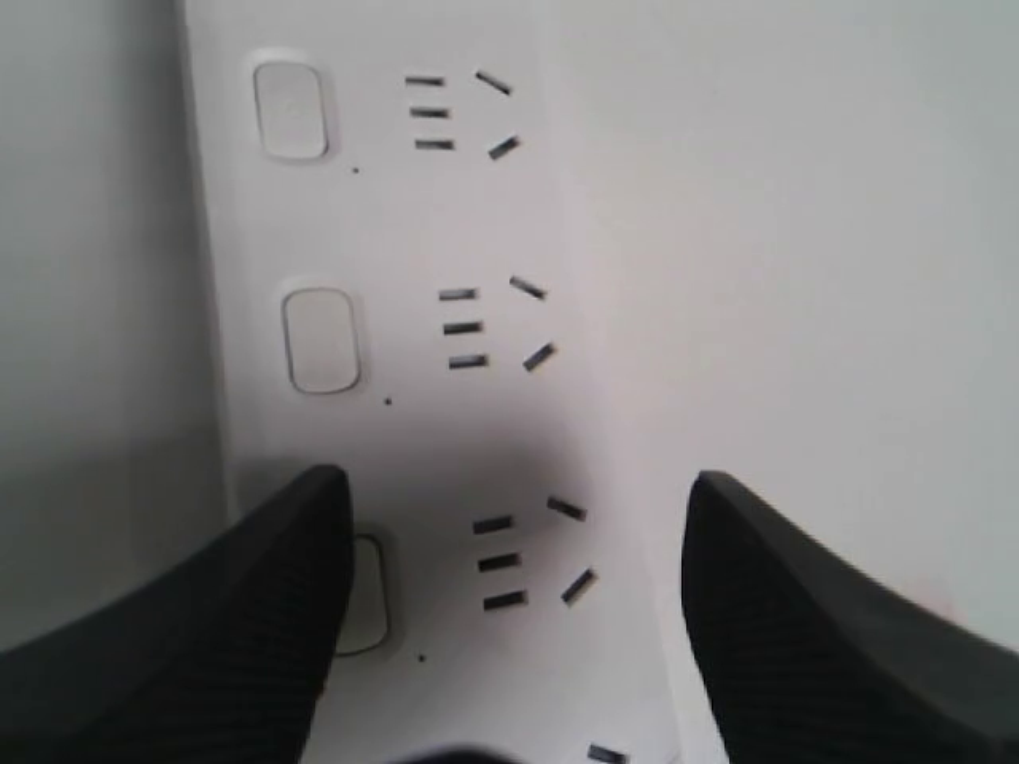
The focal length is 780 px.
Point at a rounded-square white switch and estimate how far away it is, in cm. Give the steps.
Location: (288, 88)
Edges: (285, 62), (296, 160)
Span in the image = sqrt((296 - 285)^2 + (160 - 62)^2) = 99 px
Actual span ≈ 1.7 cm
Depth = focal length * actual span / span in the image = 780 * 1.7 / 99 = 13.4 cm
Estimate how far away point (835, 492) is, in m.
0.19
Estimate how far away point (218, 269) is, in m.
0.12
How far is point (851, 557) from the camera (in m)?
0.19
